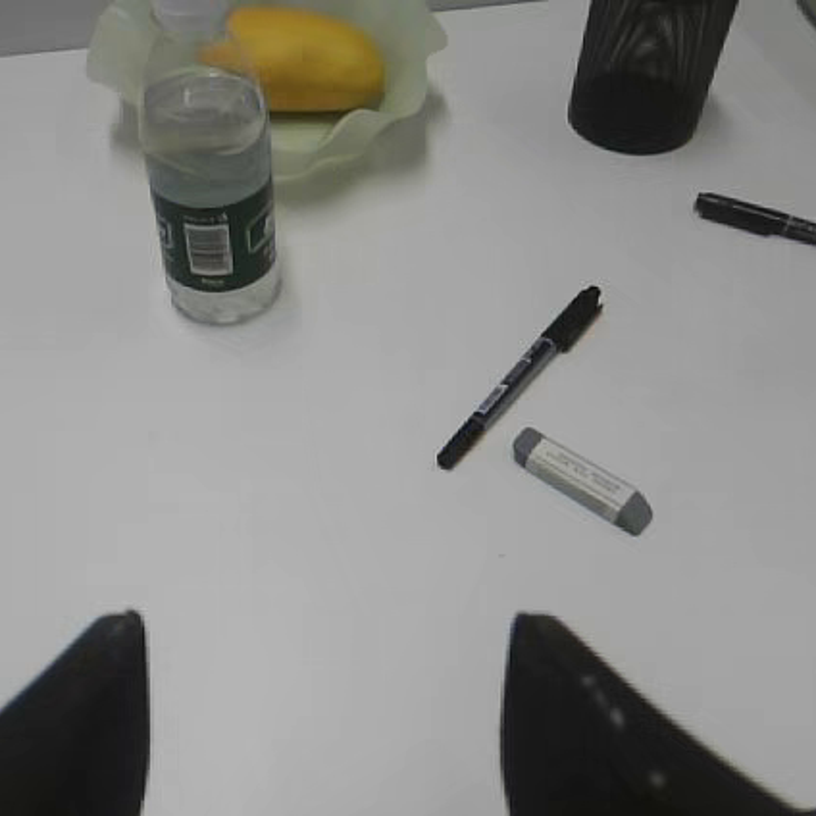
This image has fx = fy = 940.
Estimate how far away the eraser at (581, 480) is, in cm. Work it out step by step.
Real size ≈ 6.6 cm
Endpoints: (514, 440), (649, 521)
Apparent size = √((649 − 514)² + (521 − 440)²) = 157 px
Distance = focal length × real size / apparent size = 940 × 6.6 / 157 = 39.5 cm
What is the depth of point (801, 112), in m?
0.603
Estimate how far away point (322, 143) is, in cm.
53.5
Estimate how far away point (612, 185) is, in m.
0.561
